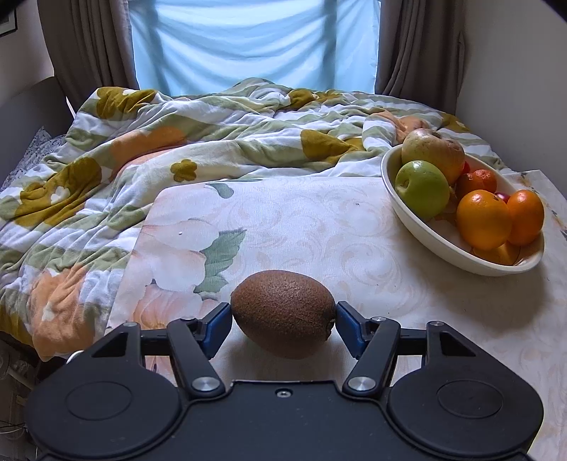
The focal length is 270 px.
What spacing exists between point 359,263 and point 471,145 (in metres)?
0.885

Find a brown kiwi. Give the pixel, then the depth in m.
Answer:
(284,309), 0.125 m

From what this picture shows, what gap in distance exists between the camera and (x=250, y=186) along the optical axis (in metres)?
0.270

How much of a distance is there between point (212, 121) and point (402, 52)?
100.5cm

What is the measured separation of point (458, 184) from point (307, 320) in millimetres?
229

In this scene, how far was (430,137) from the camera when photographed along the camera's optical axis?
0.707 feet

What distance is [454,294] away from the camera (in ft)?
0.583

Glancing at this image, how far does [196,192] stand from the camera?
0.876ft

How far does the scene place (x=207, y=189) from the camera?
0.883ft

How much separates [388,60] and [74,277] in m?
1.509

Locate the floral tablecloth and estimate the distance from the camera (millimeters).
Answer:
[319,220], 235 millimeters

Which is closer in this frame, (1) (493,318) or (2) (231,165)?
(1) (493,318)

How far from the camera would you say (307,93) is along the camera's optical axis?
955mm

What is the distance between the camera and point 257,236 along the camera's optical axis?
8.76 inches

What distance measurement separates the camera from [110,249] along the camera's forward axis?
46.5cm

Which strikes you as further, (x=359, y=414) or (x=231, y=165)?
(x=231, y=165)

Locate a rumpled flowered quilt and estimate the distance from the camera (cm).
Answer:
(142, 149), 64.2 cm

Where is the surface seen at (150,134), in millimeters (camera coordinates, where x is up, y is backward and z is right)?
(326, -640, -384)

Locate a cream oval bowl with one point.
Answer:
(418, 220)

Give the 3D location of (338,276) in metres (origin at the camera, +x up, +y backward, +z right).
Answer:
(-0.021, -0.194, 0.041)
